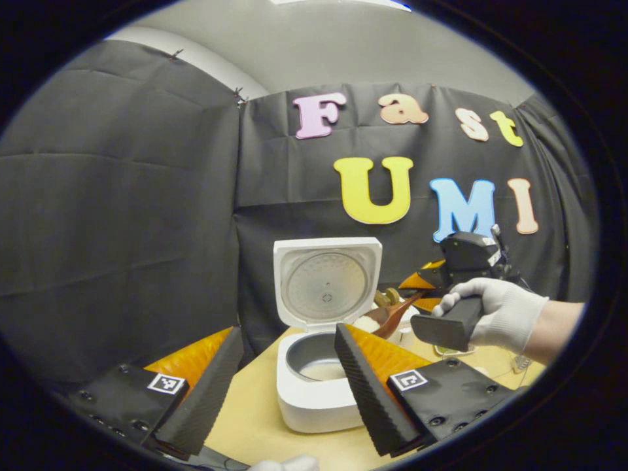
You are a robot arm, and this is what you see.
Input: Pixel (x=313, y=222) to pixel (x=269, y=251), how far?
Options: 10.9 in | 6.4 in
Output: 10.9 in
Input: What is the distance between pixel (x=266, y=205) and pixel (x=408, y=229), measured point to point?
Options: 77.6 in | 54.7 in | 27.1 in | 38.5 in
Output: 27.1 in
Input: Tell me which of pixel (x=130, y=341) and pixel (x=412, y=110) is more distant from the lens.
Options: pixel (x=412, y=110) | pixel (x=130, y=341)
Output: pixel (x=412, y=110)
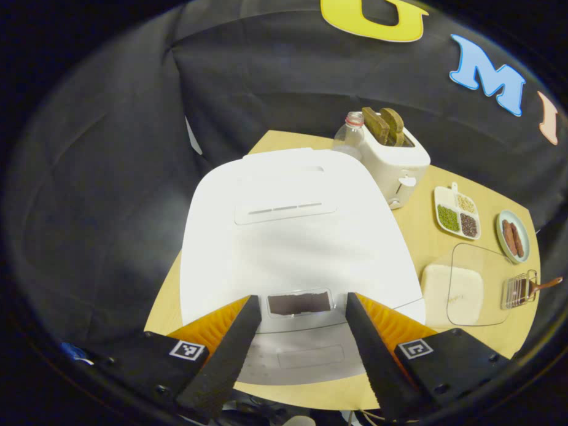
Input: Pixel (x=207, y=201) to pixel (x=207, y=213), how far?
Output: 0.8 in
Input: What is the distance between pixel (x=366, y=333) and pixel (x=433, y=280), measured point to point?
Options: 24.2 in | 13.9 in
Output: 13.9 in
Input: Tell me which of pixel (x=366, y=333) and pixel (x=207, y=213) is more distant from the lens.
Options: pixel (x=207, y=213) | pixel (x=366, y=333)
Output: pixel (x=207, y=213)
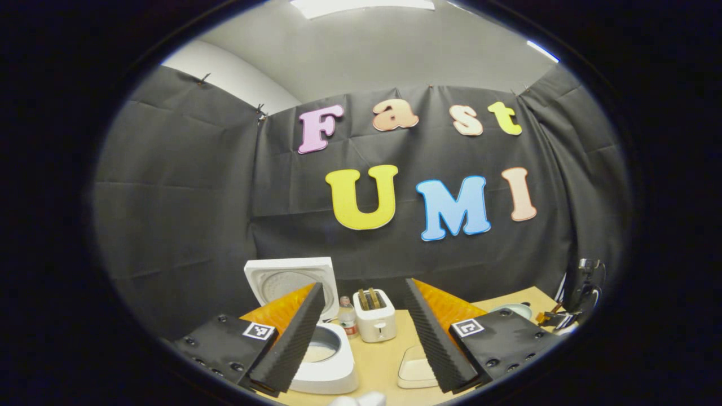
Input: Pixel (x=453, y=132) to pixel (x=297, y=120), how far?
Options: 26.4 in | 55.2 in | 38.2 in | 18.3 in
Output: 38.2 in
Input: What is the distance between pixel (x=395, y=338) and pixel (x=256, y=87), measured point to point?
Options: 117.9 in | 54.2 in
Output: 117.9 in
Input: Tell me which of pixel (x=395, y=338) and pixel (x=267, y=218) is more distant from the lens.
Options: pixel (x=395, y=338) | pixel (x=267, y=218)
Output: pixel (x=267, y=218)
